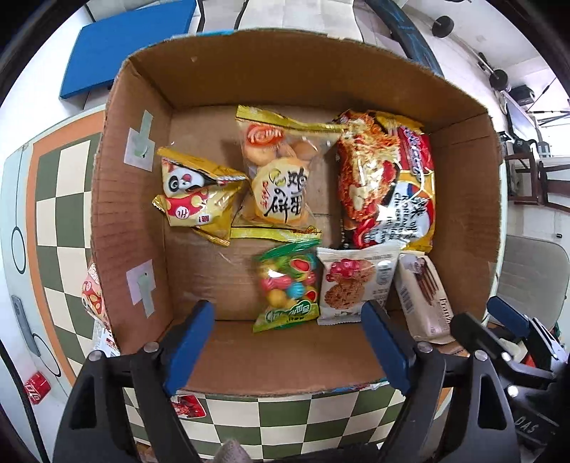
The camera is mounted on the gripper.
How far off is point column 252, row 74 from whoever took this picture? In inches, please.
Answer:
5.2
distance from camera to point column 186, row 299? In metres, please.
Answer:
0.208
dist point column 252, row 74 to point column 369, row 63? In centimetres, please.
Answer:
9.0
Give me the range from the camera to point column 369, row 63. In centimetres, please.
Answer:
11.1
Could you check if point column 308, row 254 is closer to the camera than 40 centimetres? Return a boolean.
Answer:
True
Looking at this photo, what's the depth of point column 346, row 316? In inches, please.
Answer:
8.3
